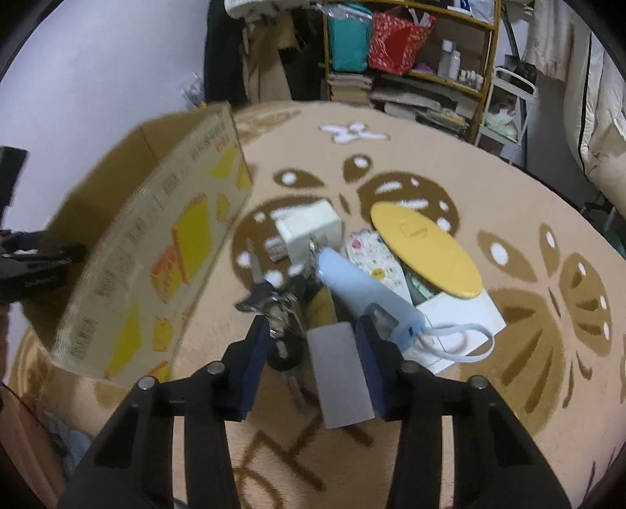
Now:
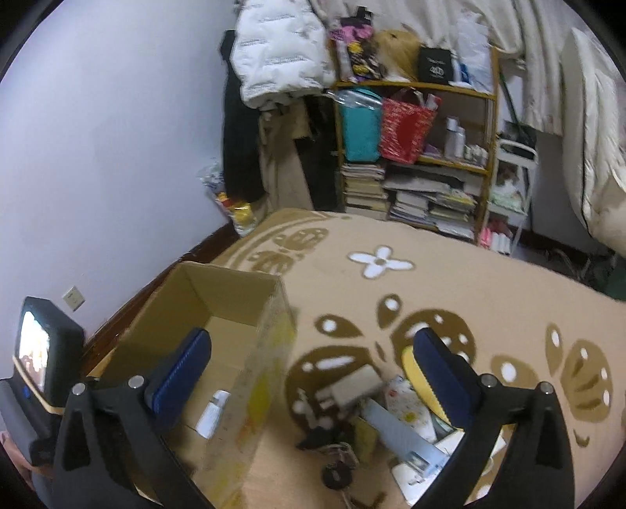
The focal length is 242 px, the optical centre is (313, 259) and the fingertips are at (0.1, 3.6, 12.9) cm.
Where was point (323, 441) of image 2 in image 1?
[266, 295]
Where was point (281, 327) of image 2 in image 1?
[230, 161]
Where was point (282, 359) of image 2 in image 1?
[231, 202]
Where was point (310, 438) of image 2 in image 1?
[253, 295]
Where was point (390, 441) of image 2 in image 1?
[345, 290]
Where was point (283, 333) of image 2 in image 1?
[233, 169]
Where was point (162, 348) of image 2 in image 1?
[109, 207]
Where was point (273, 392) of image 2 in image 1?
[216, 239]
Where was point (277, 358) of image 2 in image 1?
[222, 195]
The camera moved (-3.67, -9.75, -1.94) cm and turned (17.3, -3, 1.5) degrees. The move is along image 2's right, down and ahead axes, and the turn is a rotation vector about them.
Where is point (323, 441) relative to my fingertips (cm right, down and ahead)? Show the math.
In image 1: (266, 295)
Lens distortion: too large to triangulate
Estimated depth ≈ 19.5 cm
Right of the camera ≈ 1.0 cm
Down from the camera ≈ 18.4 cm
From the fingertips = (right, down, depth) - fingertips = (1.0, 18.4, 19.5) - (0.1, 3.6, 12.9) = (0.9, 14.8, 6.6) cm
If I closed now, would that point be between the fingertips? no
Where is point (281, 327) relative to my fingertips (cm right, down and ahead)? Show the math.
In image 1: (230, 161)
Lens distortion: too large to triangulate
Estimated depth ≈ 25.1 cm
Right of the camera ≈ -3.3 cm
Down from the camera ≈ 7.3 cm
From the fingertips = (right, down, depth) - fingertips = (-3.3, 7.3, 25.1) - (0.1, 3.6, 12.9) = (-3.4, 3.7, 12.2) cm
If I closed now, would that point be between the fingertips? no
